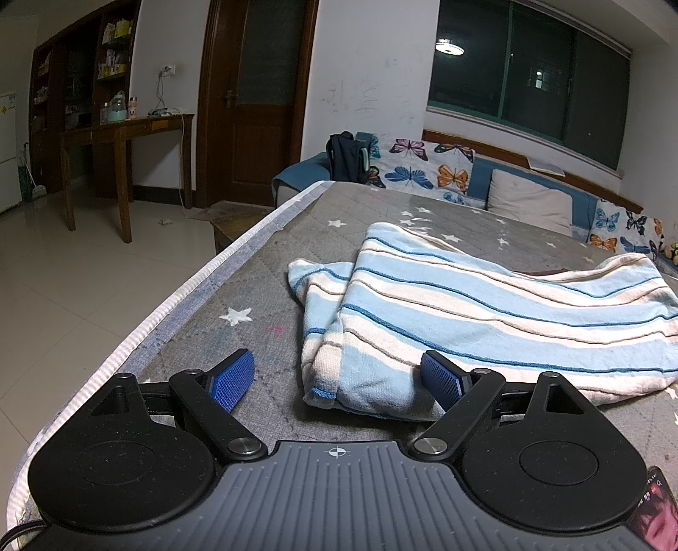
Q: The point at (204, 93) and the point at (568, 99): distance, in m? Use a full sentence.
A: The actual distance between the point at (204, 93) and the point at (568, 99) is close to 3.105 meters.
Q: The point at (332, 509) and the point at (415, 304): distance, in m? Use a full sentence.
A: The actual distance between the point at (332, 509) and the point at (415, 304) is close to 0.172 meters.
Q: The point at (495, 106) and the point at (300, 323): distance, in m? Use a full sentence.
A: The actual distance between the point at (495, 106) and the point at (300, 323) is close to 2.829 meters.
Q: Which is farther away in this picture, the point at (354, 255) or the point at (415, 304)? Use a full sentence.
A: Of the point at (354, 255) and the point at (415, 304), the one with the larger depth is the point at (354, 255).
